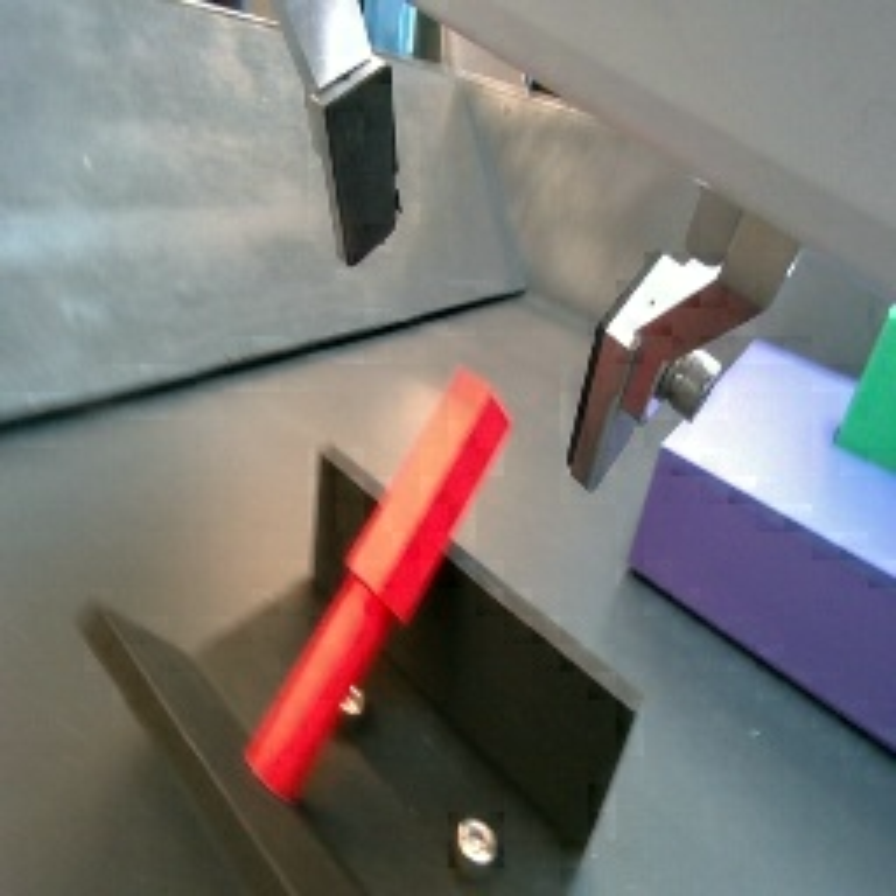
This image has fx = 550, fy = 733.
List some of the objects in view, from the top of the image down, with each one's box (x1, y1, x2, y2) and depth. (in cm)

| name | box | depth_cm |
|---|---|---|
| green block | [836, 304, 896, 472] | 27.7 |
| purple block | [630, 343, 896, 749] | 21.9 |
| red plastic peg | [245, 371, 508, 802] | 14.7 |
| black metal bracket | [84, 452, 637, 896] | 16.8 |

